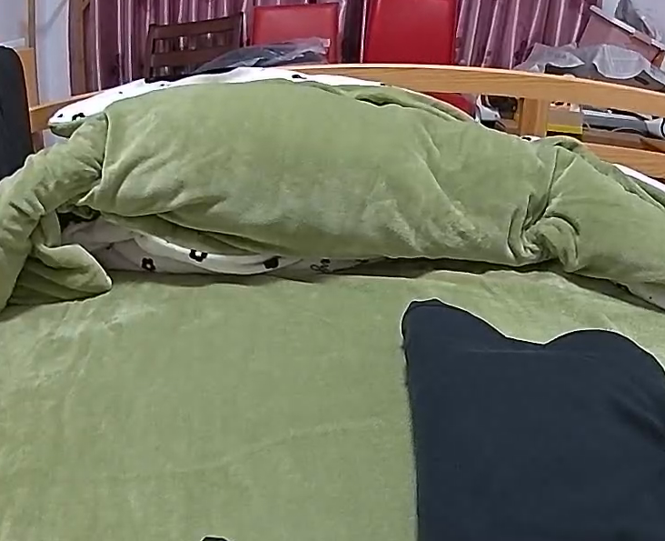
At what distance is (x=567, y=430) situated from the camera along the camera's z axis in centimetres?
39.5

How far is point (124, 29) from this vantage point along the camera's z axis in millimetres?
2264

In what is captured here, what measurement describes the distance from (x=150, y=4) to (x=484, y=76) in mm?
1798

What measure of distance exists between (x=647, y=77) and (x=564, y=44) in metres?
0.596

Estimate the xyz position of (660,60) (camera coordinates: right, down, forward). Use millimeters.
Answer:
(1264, -945, 1912)

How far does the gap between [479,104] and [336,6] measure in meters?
0.798

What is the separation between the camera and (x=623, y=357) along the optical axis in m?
0.483

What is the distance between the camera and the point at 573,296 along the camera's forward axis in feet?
2.376

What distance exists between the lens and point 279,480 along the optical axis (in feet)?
1.504

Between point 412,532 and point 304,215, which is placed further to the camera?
point 304,215

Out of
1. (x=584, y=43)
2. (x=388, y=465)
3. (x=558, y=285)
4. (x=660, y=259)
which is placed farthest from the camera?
(x=584, y=43)

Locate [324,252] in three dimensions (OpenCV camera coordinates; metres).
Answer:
(-0.011, -0.025, 0.776)

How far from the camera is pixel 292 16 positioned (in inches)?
84.81

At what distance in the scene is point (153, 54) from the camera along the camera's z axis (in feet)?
7.258

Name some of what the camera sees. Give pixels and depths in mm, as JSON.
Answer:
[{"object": "green bed cover", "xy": [106, 450], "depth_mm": 503}, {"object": "rumpled green duvet", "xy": [333, 186], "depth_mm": 742}, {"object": "black garment", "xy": [560, 459], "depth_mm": 370}]

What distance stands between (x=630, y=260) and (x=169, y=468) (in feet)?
2.091

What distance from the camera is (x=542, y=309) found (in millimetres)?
696

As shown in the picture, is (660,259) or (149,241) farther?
(149,241)
